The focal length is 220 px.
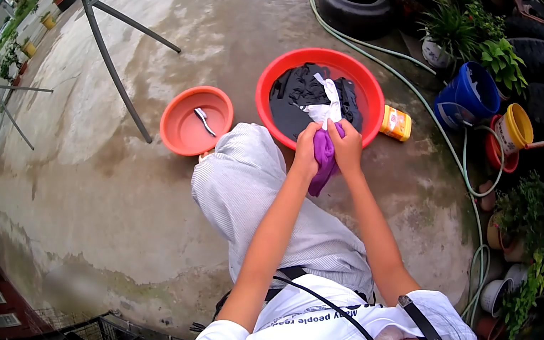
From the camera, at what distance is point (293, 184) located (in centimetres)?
40.7

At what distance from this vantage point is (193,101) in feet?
3.41

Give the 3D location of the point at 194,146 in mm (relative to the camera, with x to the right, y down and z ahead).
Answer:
(-351, -104, 951)

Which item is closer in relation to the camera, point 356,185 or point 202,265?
point 356,185

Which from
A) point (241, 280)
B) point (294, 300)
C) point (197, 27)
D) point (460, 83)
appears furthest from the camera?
point (197, 27)

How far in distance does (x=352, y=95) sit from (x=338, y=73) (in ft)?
0.51

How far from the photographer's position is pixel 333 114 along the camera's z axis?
3.136 feet

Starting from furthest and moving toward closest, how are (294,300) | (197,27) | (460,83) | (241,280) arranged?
(197,27)
(460,83)
(294,300)
(241,280)

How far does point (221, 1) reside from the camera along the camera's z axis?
4.612 feet

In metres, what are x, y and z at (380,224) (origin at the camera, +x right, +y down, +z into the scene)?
(0.201, 0.103, 0.362)

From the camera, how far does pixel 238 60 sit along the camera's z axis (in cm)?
119.1

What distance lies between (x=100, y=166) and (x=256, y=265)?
4.189 feet

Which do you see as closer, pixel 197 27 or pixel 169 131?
pixel 169 131

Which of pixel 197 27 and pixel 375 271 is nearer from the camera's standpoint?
pixel 375 271

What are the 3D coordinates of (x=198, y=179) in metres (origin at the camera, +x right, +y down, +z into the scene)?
(-0.138, 0.018, 0.399)

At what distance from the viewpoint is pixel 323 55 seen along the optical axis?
3.216 ft

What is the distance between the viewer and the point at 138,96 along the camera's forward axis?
3.899 ft

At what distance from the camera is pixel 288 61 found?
960 millimetres

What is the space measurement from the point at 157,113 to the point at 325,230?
112.1 cm

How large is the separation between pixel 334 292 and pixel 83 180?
1561 mm

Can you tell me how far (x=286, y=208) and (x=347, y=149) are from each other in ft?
0.52

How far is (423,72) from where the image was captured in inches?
41.89

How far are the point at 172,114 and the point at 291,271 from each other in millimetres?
927
